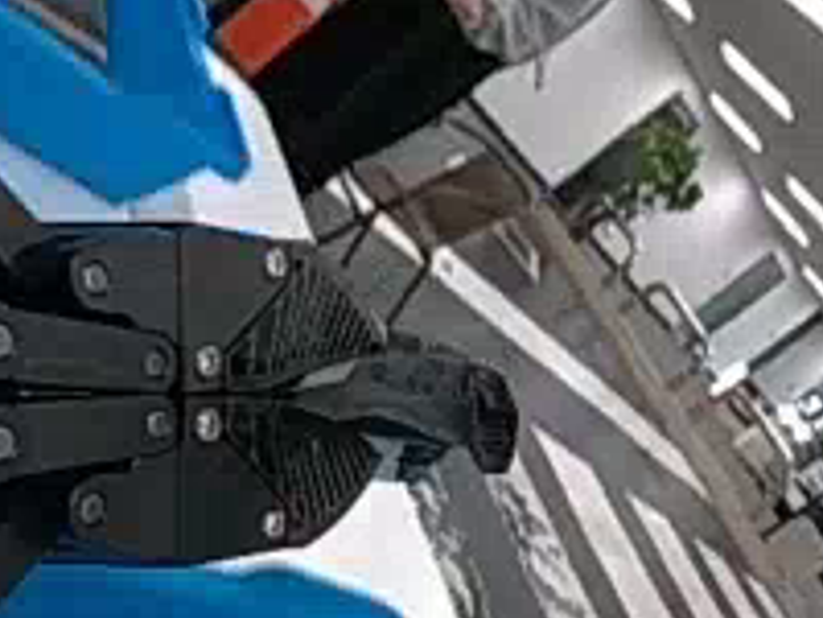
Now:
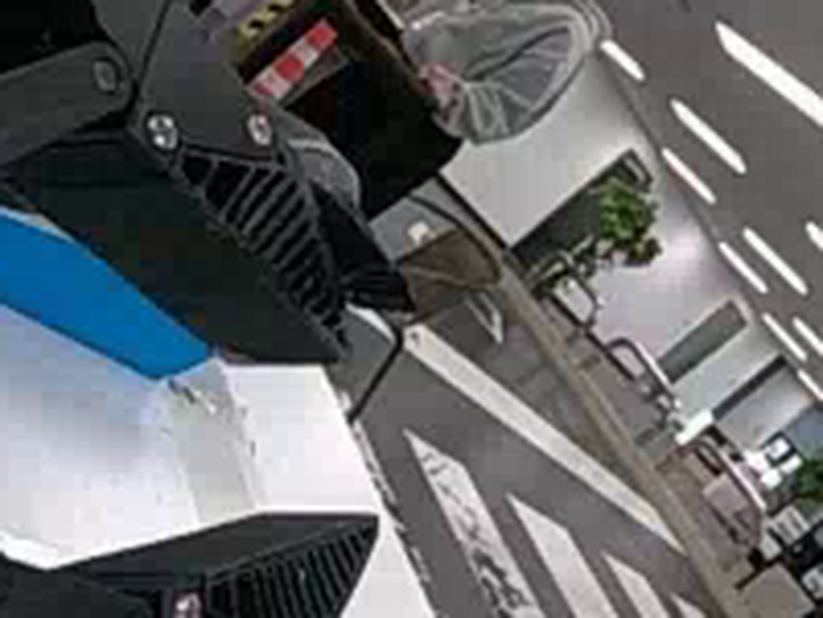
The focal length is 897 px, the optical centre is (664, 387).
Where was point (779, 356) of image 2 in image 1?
[818, 311]
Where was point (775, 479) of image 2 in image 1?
[807, 435]
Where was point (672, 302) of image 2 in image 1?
[712, 252]
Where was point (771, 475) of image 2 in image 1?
[803, 431]
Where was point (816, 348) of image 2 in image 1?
out of view
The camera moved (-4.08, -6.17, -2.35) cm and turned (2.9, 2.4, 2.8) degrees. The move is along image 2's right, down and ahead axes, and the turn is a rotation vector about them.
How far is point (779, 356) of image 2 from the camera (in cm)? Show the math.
In image 1: (818, 311)
Lens distortion: small
With the camera's turn undone = (818, 311) rotated by (-2.9, -2.4, -2.8) degrees = (776, 350)
Shift in y = 350 - 356 = -6 px, too small to triangulate
Estimated depth ≈ 695.5 cm
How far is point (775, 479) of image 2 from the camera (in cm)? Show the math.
In image 1: (807, 435)
Lens distortion: small
With the camera's turn undone = (807, 435) rotated by (-2.9, -2.4, -2.8) degrees = (772, 474)
Shift in y = 474 - 479 = -5 px, too small to triangulate
Estimated depth ≈ 699.3 cm
